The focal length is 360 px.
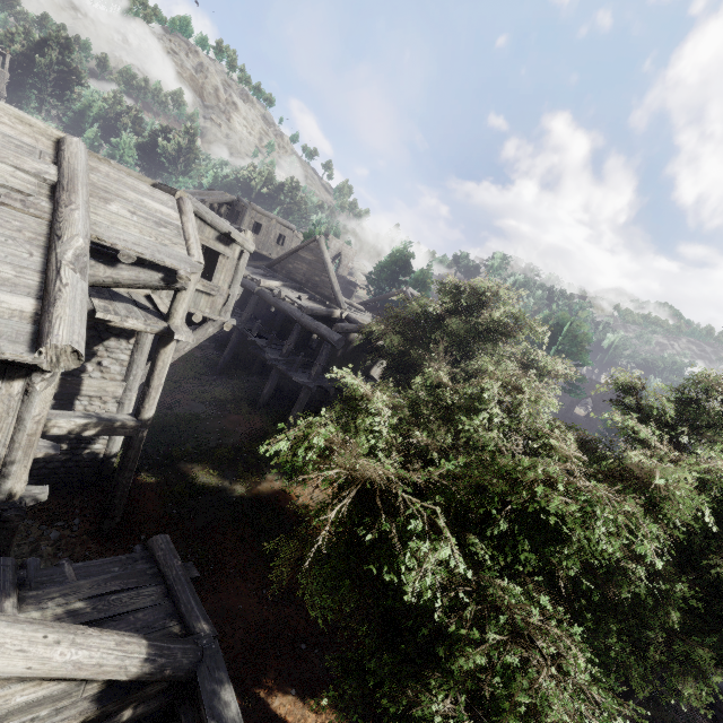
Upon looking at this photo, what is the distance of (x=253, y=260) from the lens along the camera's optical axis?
102ft

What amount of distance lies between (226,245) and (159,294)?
2472 millimetres

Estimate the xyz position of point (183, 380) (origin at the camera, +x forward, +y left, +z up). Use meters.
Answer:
(18.20, 8.96, -0.94)

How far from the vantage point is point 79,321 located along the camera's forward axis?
547 cm

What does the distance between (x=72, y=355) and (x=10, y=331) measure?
765 mm

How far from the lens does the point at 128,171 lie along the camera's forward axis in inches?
426

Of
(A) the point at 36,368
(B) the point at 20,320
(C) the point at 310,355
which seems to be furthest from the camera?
(C) the point at 310,355

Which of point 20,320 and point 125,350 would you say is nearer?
point 20,320

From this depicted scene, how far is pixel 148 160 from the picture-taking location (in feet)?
202

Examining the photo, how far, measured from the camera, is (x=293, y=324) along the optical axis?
68.1ft

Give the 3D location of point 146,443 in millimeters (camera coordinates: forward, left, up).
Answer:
(13414, 7986, -3039)

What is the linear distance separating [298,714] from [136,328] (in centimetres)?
897

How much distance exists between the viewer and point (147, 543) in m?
6.77

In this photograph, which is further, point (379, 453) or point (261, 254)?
point (261, 254)

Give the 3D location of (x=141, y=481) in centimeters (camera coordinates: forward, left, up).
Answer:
(1193, 725, -397)

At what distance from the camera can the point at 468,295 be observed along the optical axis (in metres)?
14.0

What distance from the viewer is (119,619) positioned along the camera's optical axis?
523cm

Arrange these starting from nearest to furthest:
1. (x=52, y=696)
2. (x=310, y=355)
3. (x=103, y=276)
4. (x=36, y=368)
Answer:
(x=52, y=696)
(x=36, y=368)
(x=103, y=276)
(x=310, y=355)

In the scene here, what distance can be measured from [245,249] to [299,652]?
11.2 metres

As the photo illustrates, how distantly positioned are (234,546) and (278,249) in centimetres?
2552

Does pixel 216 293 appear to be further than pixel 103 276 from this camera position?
Yes

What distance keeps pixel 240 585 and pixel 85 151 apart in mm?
11197

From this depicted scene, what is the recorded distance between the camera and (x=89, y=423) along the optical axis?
28.2ft
